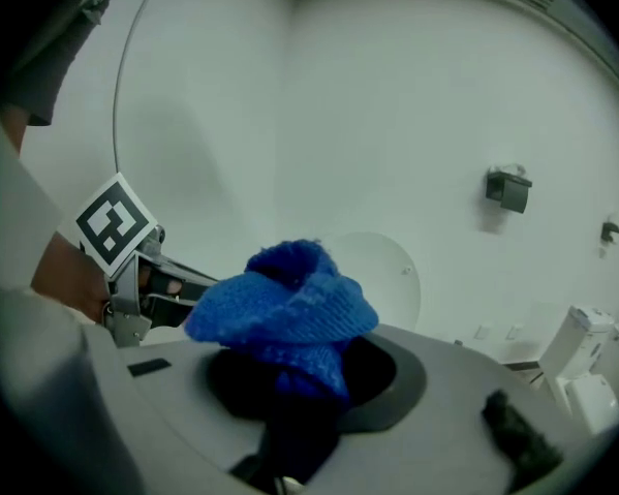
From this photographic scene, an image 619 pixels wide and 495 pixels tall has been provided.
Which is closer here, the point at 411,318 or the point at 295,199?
the point at 411,318

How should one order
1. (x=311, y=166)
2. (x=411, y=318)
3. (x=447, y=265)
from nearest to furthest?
(x=411, y=318)
(x=447, y=265)
(x=311, y=166)

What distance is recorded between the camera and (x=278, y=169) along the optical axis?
31.67 inches

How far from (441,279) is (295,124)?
1032 millimetres

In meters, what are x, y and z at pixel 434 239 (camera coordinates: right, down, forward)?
(0.506, -0.029, 0.526)

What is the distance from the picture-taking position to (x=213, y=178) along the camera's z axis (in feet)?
1.76

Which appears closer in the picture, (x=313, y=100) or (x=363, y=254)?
(x=363, y=254)

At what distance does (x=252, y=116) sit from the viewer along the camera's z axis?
0.58 meters

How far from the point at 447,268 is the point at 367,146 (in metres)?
0.62

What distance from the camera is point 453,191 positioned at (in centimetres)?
44.6

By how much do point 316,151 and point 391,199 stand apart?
16.40 inches

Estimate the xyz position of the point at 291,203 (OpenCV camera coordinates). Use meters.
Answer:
(-0.095, -0.238, 0.813)

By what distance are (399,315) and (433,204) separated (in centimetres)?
44.6

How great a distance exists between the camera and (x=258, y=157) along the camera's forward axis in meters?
0.69

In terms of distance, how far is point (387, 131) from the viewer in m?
0.51

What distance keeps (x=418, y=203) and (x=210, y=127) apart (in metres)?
0.87

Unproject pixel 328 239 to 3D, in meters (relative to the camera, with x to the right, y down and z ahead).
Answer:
(0.092, -0.041, 0.766)

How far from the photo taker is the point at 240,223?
2.305ft

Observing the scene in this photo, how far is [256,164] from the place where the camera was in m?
0.70

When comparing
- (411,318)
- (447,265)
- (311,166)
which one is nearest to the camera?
(411,318)

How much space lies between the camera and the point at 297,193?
2.579 ft

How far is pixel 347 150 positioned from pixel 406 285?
1.942 feet
